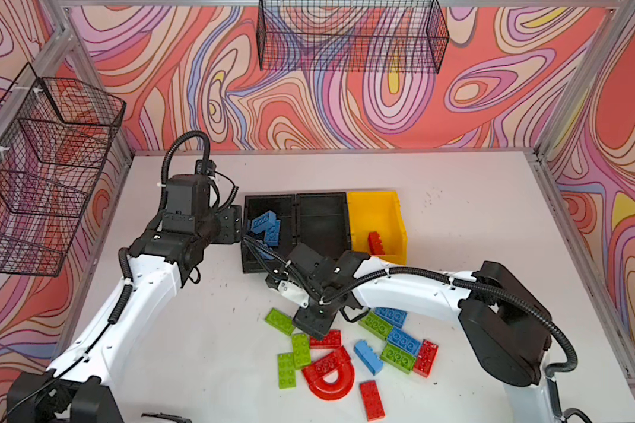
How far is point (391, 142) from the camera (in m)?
1.271
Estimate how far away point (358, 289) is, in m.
0.624
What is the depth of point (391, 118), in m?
1.213
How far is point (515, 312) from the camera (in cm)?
54.3
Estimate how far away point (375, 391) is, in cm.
81.3
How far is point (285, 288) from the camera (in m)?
0.817
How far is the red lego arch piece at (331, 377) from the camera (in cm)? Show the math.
Opposite edges: (310, 390), (352, 364)
Actual span ≈ 9.3 cm
Span in the image = √((352 − 310)² + (390 − 364)²) = 49 px
Focal length ≈ 440 px
Distance from the camera = focal length × actual span / span in the image = 440 × 9.3 / 49 = 83.5 cm
